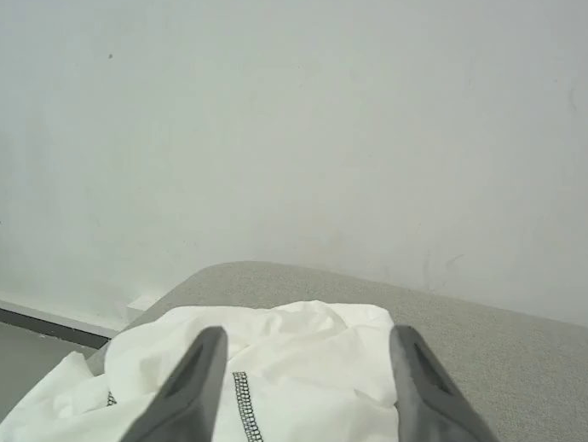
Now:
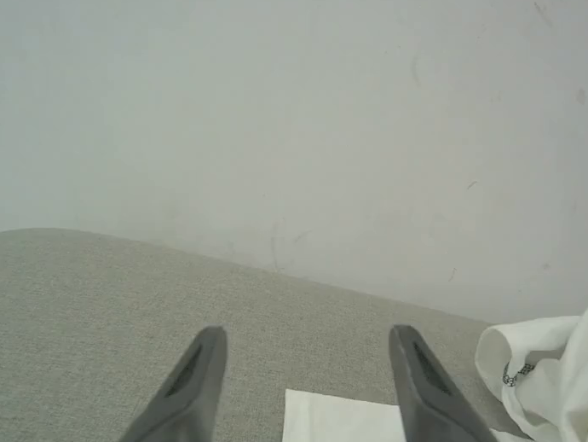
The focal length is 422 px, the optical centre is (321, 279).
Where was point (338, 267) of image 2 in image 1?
[489, 288]
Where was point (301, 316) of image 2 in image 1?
[473, 335]
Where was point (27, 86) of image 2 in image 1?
[225, 145]
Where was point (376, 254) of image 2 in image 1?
[528, 275]
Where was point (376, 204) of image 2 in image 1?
[529, 227]
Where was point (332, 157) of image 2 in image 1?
[485, 185]
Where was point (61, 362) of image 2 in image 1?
hidden
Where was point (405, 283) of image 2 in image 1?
[559, 304]
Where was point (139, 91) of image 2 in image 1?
[313, 142]
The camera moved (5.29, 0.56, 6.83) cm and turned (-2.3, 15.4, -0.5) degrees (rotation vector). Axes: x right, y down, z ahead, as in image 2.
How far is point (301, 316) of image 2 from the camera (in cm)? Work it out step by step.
In image 1: (473, 335)
Lens distortion: small
Without the rotation = (473, 335) rotated by (2.3, -15.4, 0.5) degrees = (353, 316)
Parallax in x = 353 - 301 = 52 px
Pixels from centre = 353 - 321 = 32 px
Depth = (focal length * move right - pixels from centre * move ahead) / parallax = (422 * 5.29 - 32 * 6.83) / 52 = (2232.38 - 218.56) / 52 = 2013.82 / 52 = 38.7 cm
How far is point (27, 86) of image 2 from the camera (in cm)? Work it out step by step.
In image 1: (225, 145)
Lens distortion: too large to triangulate
Depth by eye: about 51.2 cm
